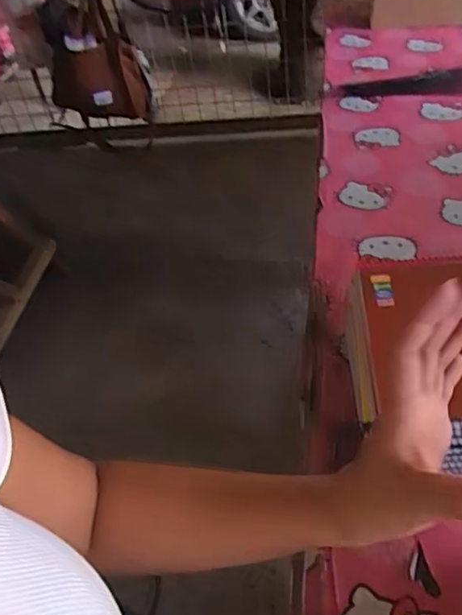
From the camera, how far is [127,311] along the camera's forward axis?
2000 mm

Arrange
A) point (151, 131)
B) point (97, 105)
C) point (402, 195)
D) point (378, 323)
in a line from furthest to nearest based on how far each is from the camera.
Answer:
point (151, 131) → point (97, 105) → point (402, 195) → point (378, 323)

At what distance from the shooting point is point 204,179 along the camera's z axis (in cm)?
182.8

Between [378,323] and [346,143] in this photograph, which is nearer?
[378,323]

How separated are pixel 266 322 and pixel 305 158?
0.52 meters

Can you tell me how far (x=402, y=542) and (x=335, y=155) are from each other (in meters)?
0.67

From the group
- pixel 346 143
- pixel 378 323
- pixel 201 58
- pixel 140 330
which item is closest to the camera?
pixel 378 323

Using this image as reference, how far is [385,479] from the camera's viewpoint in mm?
299

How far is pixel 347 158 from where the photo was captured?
968 mm

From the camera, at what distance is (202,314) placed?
76.98 inches

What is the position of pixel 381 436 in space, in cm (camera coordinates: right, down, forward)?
(8.1, 7.0, 30.7)

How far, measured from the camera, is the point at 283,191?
172.5 cm

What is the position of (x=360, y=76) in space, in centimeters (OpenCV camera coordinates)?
(25.0, -44.3, 116.6)

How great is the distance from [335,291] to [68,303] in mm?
1407

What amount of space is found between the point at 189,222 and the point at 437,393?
5.334 feet

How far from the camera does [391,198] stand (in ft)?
2.89

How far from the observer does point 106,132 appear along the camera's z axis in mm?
1814

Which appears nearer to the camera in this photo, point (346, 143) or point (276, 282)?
point (346, 143)

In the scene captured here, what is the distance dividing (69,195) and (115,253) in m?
0.22

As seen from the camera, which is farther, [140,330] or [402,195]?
[140,330]

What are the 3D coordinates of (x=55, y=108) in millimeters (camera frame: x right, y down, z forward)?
(-494, -558, 1765)

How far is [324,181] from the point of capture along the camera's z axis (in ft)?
3.02

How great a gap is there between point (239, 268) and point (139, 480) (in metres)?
1.52
